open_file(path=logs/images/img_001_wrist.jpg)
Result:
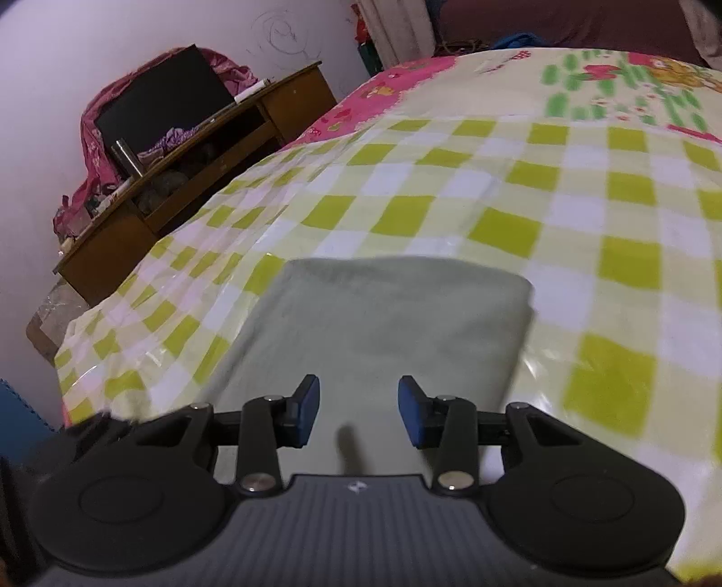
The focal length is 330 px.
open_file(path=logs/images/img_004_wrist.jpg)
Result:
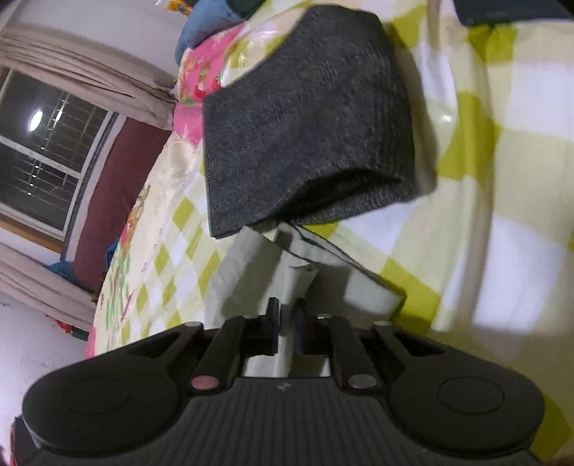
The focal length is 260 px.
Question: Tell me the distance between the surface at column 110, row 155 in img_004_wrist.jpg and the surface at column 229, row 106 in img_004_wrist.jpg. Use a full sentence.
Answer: The actual distance between the surface at column 110, row 155 in img_004_wrist.jpg and the surface at column 229, row 106 in img_004_wrist.jpg is close to 197.3 centimetres.

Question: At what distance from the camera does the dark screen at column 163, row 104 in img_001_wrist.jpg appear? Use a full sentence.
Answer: Measured from the camera, the dark screen at column 163, row 104 in img_001_wrist.jpg is 109.0 centimetres away.

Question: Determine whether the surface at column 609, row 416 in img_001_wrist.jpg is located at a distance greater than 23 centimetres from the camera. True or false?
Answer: False

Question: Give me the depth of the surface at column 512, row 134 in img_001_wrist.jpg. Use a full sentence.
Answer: The distance between the lens and the surface at column 512, row 134 in img_001_wrist.jpg is 37.0 centimetres.

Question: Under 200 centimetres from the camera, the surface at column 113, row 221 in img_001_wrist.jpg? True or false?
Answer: True

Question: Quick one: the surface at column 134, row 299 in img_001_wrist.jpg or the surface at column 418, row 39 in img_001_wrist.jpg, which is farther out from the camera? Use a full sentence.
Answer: Of the surface at column 418, row 39 in img_001_wrist.jpg and the surface at column 134, row 299 in img_001_wrist.jpg, the one with the larger depth is the surface at column 418, row 39 in img_001_wrist.jpg.

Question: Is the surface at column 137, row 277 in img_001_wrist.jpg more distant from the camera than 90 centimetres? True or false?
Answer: False

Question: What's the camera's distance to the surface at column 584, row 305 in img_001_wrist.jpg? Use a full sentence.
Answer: The distance between the lens and the surface at column 584, row 305 in img_001_wrist.jpg is 18.3 centimetres.

